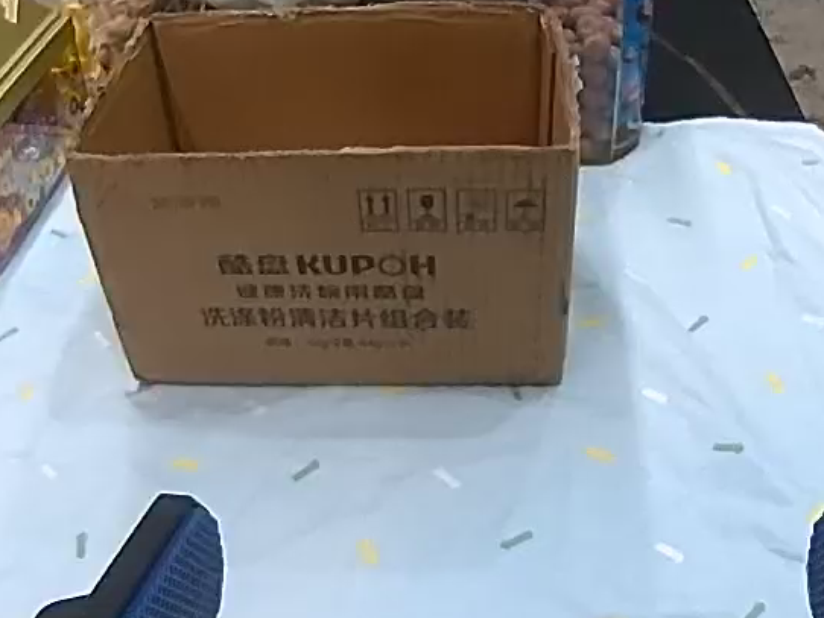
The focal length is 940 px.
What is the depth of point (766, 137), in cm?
67.5
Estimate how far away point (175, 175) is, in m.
0.396
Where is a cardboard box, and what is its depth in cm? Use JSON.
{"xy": [303, 193], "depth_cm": 40.4}
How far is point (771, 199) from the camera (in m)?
0.619
